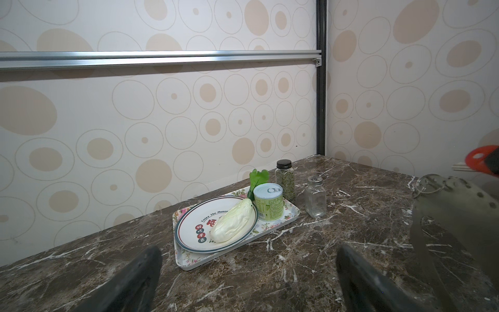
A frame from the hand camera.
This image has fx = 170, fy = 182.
finger alignment to the floral tray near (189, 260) (cm): left by 10.9, then down by 23.3
gripper approach distance the floral tray (cm): 15.8
jaw tip to the white plate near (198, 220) distance (cm): 39.8
